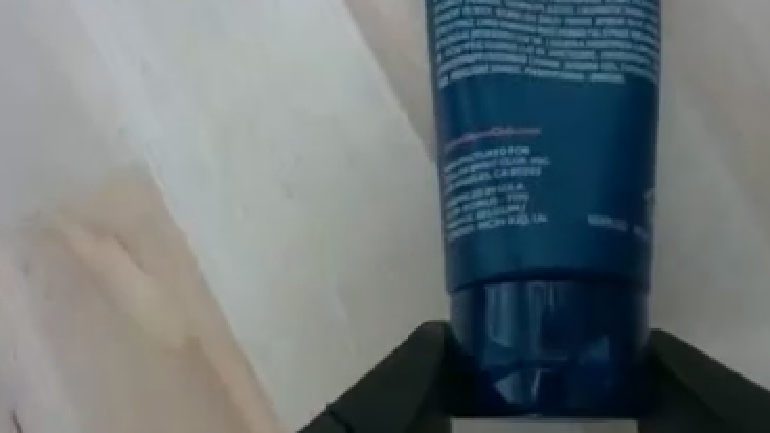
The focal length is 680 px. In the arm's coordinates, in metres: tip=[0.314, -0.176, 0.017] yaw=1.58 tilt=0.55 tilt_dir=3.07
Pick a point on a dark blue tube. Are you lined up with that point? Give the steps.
Dark blue tube: at (542, 42)
Spot straight below the gripper: (543, 355)
Gap right in the picture ≈ -0.002 m
Gap up in the picture ≈ 0.045 m
Picture right, in the arm's axes = (cos(yaw), sin(yaw)) = (cos(1.58), sin(1.58)) = (-0.009, 1.000)
Picture up, in the arm's axes = (-sin(yaw), cos(yaw)) = (-1.000, -0.009)
Move = gap right × picture right + gap up × picture up = -0.002 × (-0.009, 1.000) + 0.045 × (-1.000, -0.009) = (-0.045, -0.002) m
New position = tip + move = (0.314, -0.176) + (-0.045, -0.002) = (0.269, -0.178) m
Distance to move = √((-0.045)² + (-0.002)²) = 0.045 m
Lined up (within 0.02 m)? 0.045 ≥ 0.02, so no
